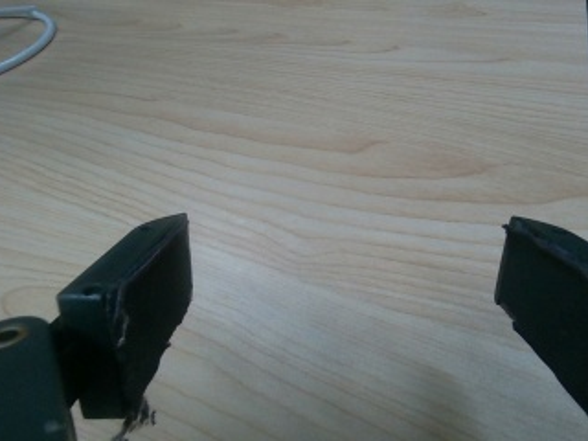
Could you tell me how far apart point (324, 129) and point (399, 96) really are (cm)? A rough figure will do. approx 5 centimeters
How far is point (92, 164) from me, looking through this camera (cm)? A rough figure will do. About 20 centimeters from the camera.
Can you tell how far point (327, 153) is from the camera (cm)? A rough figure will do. Its depth is about 19 centimeters.
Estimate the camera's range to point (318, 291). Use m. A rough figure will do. Approximately 0.14 meters.
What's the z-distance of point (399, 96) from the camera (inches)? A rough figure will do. About 8 inches.
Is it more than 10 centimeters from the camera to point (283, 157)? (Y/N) Y.
